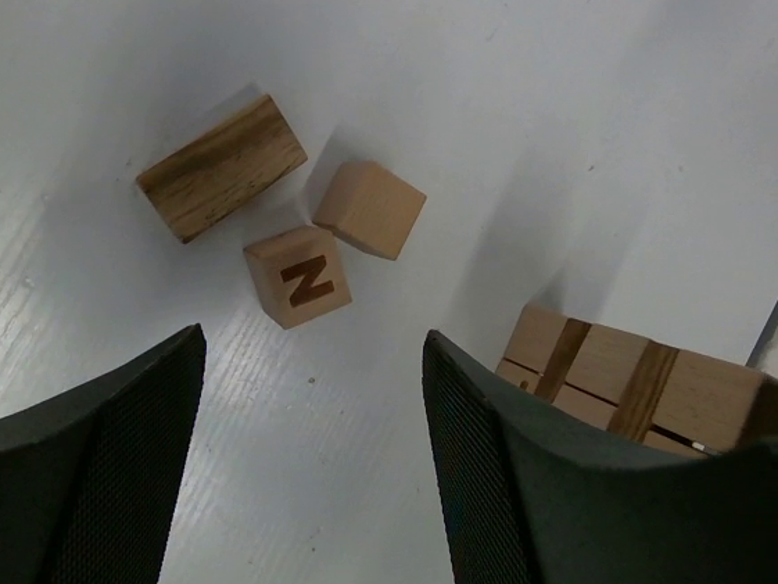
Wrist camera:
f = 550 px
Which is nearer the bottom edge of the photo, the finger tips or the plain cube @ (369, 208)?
the finger tips
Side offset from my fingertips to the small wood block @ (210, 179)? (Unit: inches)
left: 1.6 inches
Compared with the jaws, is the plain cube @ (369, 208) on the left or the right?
right
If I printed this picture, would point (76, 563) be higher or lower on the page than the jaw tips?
lower
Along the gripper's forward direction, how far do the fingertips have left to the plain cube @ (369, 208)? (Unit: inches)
2.8 inches
